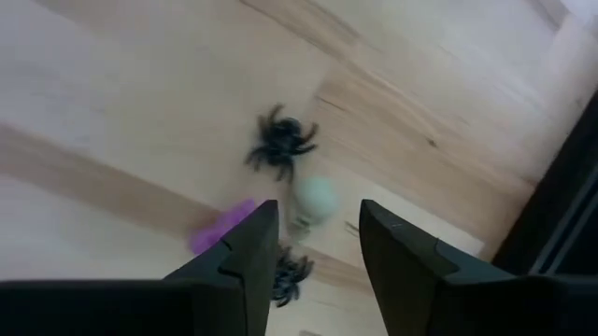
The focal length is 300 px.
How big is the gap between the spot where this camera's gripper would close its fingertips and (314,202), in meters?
0.039

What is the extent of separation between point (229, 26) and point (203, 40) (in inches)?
0.46

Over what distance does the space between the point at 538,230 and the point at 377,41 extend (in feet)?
0.476

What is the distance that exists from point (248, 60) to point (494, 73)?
12.7 cm

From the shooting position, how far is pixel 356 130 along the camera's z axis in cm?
14.6

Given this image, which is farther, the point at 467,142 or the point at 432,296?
the point at 467,142

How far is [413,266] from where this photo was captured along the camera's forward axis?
0.070 metres

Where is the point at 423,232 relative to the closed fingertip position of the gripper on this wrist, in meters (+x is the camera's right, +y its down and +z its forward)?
(0.024, -0.001, -0.028)

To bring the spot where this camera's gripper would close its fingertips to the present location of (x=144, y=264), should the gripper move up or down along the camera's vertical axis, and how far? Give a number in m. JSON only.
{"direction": "down", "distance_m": 0.025}

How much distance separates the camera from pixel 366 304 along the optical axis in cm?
17.0

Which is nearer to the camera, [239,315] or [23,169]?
[239,315]

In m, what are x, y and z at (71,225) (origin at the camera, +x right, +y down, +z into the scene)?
(-0.092, 0.024, 0.124)

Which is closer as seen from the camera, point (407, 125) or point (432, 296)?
point (432, 296)

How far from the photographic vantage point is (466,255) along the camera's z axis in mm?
69

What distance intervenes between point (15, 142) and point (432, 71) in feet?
0.591

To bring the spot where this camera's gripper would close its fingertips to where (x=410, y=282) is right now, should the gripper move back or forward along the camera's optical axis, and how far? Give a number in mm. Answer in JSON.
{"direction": "back", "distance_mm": 37}

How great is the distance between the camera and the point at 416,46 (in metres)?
0.143

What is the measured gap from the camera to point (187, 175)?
131 millimetres

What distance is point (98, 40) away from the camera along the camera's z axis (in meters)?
0.113

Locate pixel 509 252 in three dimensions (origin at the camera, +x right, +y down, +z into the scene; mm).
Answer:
(129, 52, 182)

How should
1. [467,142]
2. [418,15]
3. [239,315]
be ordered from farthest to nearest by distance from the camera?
[467,142] > [418,15] > [239,315]

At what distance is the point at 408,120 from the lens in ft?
0.494

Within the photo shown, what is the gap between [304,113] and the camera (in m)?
0.138

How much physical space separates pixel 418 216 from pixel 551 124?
96 mm

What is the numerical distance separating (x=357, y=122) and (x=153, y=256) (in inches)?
4.38

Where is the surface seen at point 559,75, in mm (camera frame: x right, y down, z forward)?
(147, -50, 167)

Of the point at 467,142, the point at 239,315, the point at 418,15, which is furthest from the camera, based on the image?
the point at 467,142
